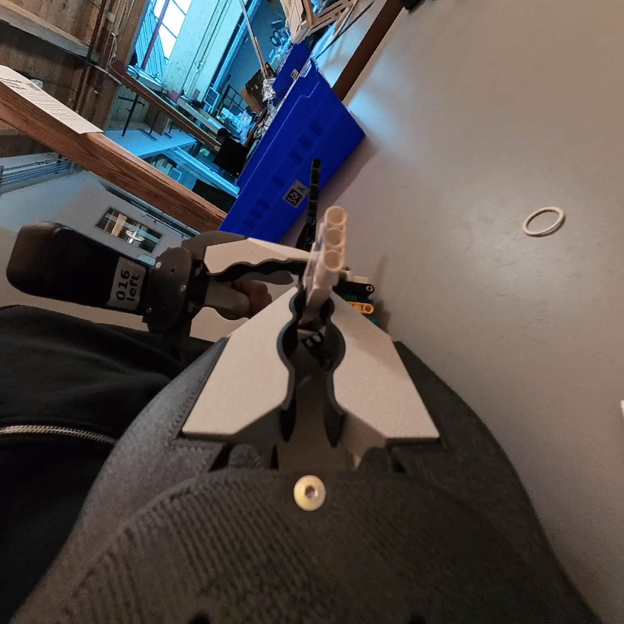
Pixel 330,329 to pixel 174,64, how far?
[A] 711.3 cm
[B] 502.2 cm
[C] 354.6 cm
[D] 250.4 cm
A

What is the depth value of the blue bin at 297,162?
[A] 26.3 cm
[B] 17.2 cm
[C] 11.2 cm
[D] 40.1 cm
D

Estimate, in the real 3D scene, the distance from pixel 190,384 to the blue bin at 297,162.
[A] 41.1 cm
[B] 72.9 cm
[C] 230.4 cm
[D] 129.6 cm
A

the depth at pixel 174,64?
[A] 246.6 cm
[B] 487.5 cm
B

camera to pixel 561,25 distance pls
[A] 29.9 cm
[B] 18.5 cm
B

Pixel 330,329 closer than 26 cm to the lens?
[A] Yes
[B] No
A

